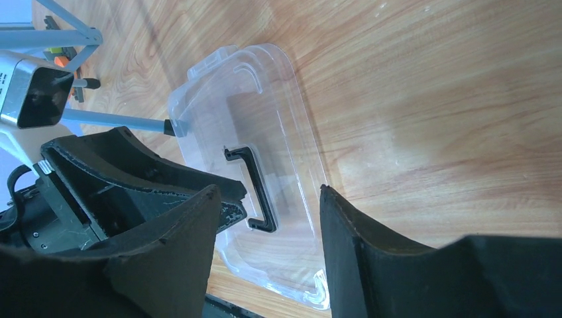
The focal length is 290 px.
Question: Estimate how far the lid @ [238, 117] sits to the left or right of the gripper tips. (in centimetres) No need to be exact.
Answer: left: 3cm

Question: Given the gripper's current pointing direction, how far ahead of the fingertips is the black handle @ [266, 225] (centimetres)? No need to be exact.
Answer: roughly 3cm

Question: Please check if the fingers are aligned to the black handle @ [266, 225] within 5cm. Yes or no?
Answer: no

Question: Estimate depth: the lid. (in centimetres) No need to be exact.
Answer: roughly 26cm

